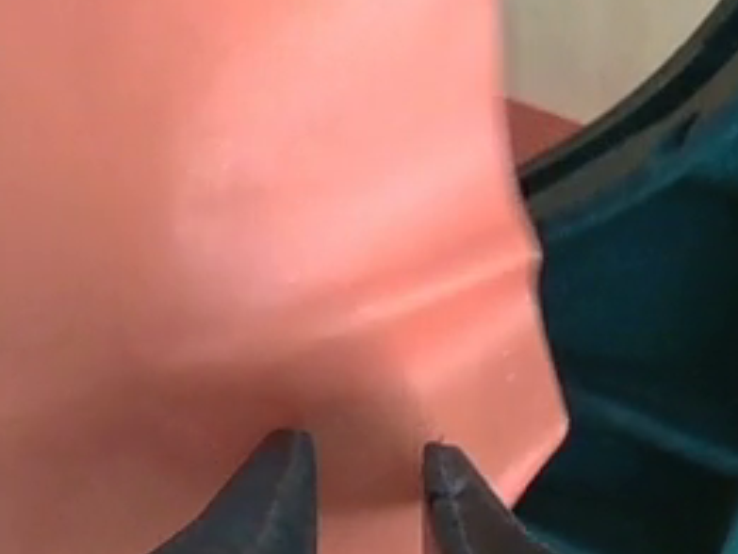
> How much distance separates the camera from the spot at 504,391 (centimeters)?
Estimated at 15.8cm.
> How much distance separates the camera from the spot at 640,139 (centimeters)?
Estimated at 15.4cm.
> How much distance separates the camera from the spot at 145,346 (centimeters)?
Estimated at 15.1cm.
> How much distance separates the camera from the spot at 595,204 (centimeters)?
Estimated at 14.7cm.
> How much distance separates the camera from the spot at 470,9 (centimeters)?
Estimated at 17.0cm.
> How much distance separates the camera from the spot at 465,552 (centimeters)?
Estimated at 10.0cm.
